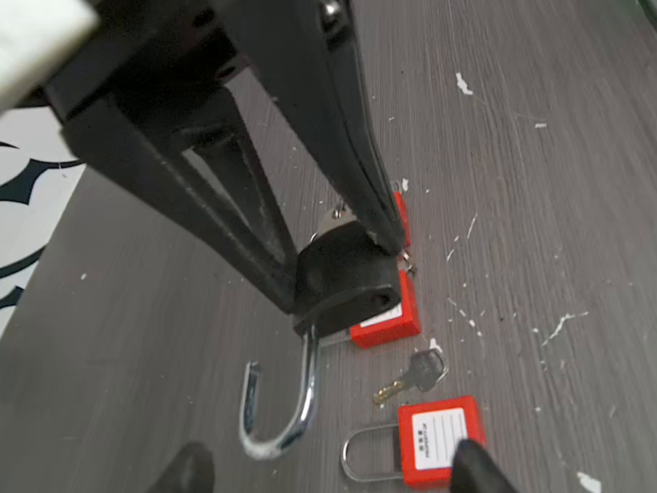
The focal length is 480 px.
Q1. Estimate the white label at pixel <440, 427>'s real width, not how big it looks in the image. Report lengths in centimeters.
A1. 3.0

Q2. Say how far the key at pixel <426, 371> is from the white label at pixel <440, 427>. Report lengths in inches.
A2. 1.8

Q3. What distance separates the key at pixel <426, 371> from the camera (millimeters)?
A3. 309

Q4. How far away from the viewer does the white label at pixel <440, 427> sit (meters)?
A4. 0.267

